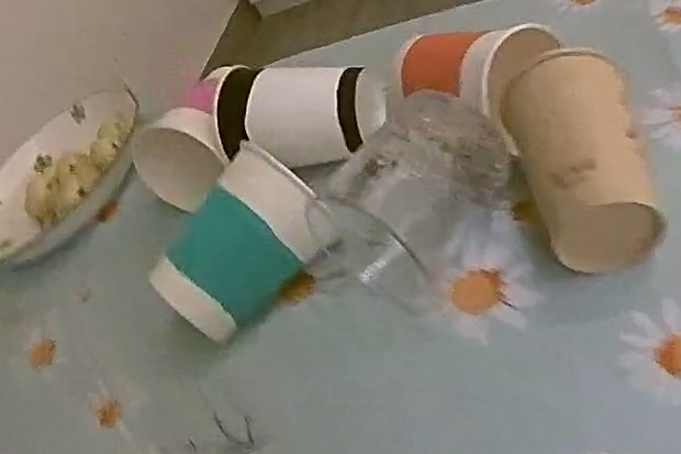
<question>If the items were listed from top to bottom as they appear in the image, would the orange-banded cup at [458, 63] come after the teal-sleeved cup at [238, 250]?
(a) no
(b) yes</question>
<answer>a</answer>
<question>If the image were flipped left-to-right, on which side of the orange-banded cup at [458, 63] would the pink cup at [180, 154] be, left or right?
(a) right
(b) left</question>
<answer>a</answer>
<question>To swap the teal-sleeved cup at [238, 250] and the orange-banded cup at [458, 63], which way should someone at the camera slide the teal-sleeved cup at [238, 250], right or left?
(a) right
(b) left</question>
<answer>a</answer>
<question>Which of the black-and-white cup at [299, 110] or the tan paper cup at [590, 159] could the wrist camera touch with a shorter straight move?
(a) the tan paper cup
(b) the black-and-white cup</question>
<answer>a</answer>
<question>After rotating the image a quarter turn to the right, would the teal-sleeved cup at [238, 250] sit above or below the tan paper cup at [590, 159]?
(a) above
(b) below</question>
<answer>a</answer>
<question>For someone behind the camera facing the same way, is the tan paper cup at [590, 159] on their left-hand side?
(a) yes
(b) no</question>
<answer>b</answer>
